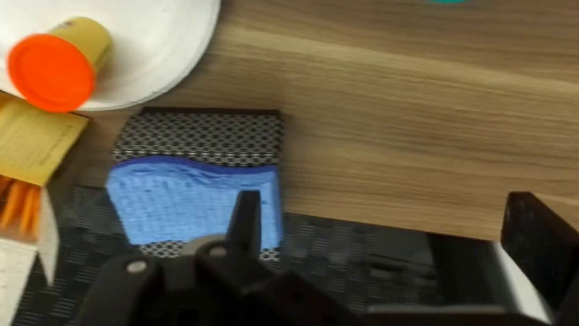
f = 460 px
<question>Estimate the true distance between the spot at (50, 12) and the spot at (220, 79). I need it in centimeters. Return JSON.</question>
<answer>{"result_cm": 12.2}</answer>
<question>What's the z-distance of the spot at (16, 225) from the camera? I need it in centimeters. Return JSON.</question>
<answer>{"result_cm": 33.7}</answer>
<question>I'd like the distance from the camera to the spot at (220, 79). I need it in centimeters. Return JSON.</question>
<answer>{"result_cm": 33.9}</answer>
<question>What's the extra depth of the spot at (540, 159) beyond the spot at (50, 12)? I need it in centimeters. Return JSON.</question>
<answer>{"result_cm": 6.3}</answer>
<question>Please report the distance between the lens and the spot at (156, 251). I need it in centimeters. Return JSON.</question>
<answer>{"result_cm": 34.3}</answer>
